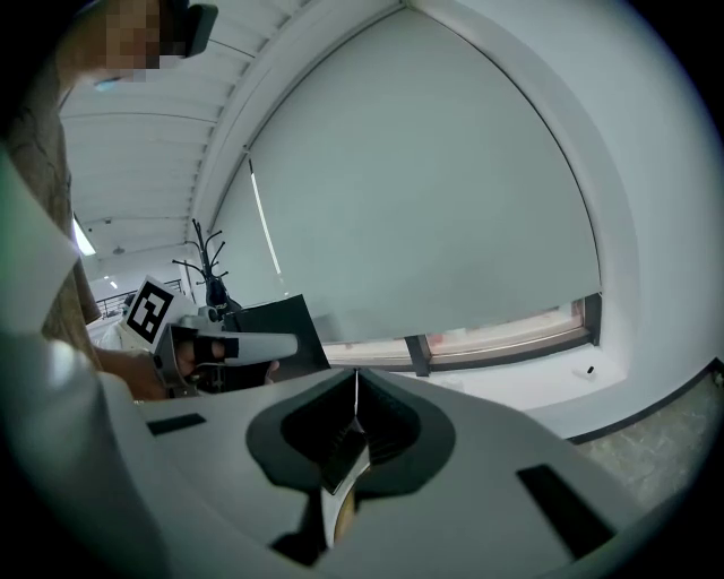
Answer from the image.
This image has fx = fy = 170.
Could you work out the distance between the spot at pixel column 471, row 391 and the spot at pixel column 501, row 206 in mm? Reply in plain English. That's roughly 785 mm.
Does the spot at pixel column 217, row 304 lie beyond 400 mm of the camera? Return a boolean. true
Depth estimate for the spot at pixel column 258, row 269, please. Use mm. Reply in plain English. The depth is 1415 mm.
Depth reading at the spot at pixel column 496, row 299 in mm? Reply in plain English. That's 580 mm.
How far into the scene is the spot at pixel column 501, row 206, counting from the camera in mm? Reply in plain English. Looks like 494 mm.
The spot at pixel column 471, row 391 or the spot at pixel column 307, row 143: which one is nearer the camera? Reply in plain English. I'd say the spot at pixel column 471, row 391.
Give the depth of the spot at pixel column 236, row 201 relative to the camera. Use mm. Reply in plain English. About 1426 mm from the camera.
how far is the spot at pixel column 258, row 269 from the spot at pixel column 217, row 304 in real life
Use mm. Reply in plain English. Approximately 648 mm.
